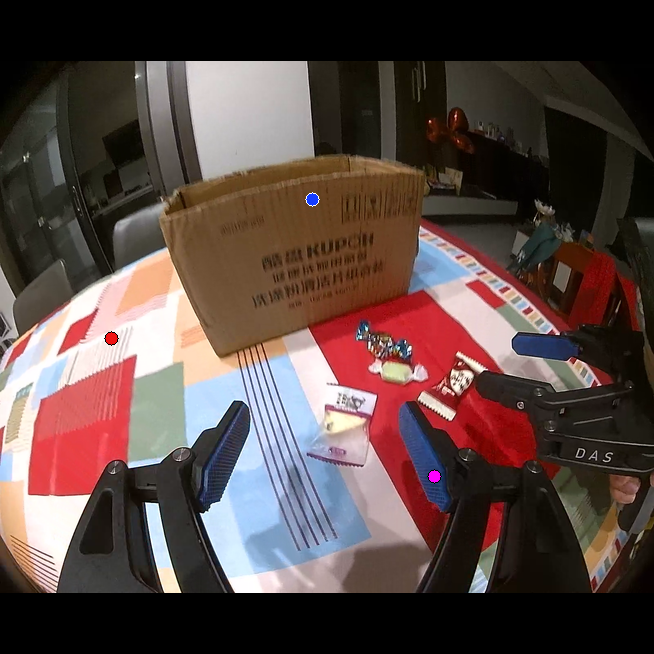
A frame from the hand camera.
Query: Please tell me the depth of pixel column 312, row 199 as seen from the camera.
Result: 0.168 m
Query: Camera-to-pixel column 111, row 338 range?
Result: 0.282 m
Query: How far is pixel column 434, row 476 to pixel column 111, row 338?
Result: 0.423 m
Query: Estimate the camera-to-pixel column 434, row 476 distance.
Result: 0.073 m
